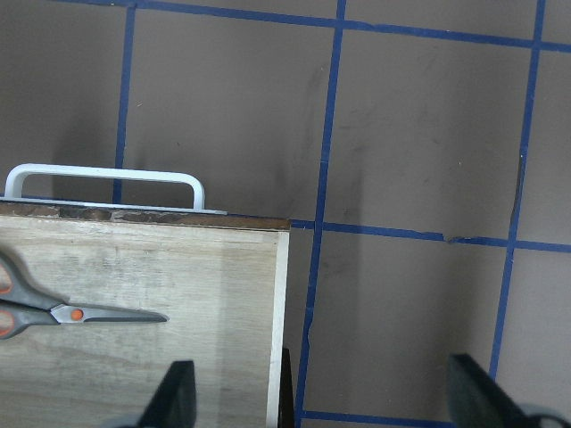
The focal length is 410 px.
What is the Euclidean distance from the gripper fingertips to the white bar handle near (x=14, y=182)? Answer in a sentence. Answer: I'd put it at 31.8 cm.
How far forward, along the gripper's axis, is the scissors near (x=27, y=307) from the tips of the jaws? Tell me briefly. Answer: Looks like 20.5 cm.
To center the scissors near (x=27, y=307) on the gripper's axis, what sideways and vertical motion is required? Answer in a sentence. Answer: The gripper should go 24.8 cm to the left and 4.7 cm down.
